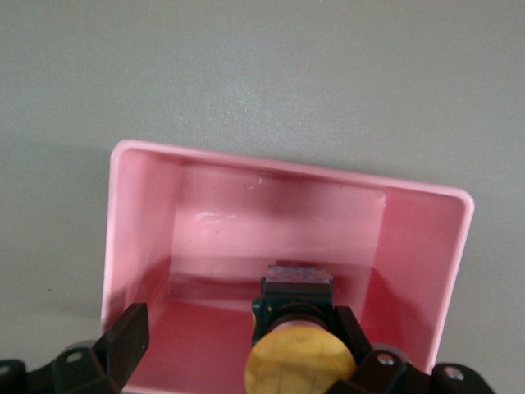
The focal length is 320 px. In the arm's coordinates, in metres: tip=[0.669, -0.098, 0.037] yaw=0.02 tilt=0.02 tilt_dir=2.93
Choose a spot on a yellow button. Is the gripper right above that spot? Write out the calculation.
Yellow button: at (299, 361)
Spot straight below the gripper: (248, 284)
Error right in the picture ≈ 0.024 m
Error up in the picture ≈ 0.007 m (as if seen from straight overhead; perspective puts the point's pixel below the landing spot)
Picture right, in the arm's axes = (cos(yaw), sin(yaw)) = (cos(0.02), sin(0.02)) = (1.000, 0.020)
Picture up, in the arm's axes = (-sin(yaw), cos(yaw)) = (-0.020, 1.000)
Move = error right * picture right + error up * picture up = 0.024 * (1.000, 0.020) + 0.007 * (-0.020, 1.000) = (0.024, 0.007) m
Target = tip + move = (0.669, -0.098) + (0.024, 0.007) = (0.693, -0.091) m
Distance to move = sqrt(0.024^2 + 0.007^2) = 0.025 m
Lined up (within 0.02 m)? 0.025 >= 0.02, so no
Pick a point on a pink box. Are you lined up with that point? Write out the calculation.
Pink box: at (139, 238)
Spot straight below the gripper: (248, 284)
Error right in the picture ≈ -0.047 m
Error up in the picture ≈ 0.043 m
Picture right, in the arm's axes = (cos(yaw), sin(yaw)) = (cos(0.02), sin(0.02)) = (1.000, 0.020)
Picture up, in the arm's axes = (-sin(yaw), cos(yaw)) = (-0.020, 1.000)
Move = error right * picture right + error up * picture up = -0.047 * (1.000, 0.020) + 0.043 * (-0.020, 1.000) = (-0.048, 0.042) m
Target = tip + move = (0.669, -0.098) + (-0.048, 0.042) = (0.621, -0.056) m
Distance to move = sqrt((-0.048)^2 + 0.042^2) = 0.064 m
Lined up (within 0.02 m)? 0.064 >= 0.02, so no
